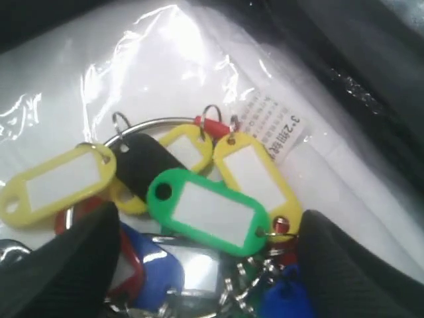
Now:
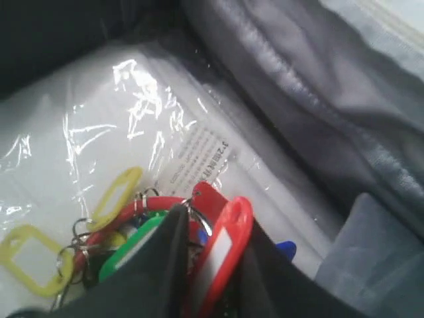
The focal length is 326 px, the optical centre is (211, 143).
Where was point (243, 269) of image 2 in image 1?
on the gripper
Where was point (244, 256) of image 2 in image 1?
on the gripper
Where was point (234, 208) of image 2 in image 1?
moved
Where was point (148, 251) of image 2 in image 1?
on the gripper
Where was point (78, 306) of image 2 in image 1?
on the gripper
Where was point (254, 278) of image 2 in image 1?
on the gripper
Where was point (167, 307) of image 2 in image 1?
on the gripper
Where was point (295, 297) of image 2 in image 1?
on the gripper
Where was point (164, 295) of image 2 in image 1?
on the gripper
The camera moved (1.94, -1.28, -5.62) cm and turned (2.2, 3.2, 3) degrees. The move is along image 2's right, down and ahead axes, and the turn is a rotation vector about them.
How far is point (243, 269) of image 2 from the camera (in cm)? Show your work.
Match in image 1: it moves with the camera, so can't triangulate
Depth ≈ 8.1 cm
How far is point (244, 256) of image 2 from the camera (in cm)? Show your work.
Match in image 1: it moves with the camera, so can't triangulate
Depth ≈ 8.4 cm
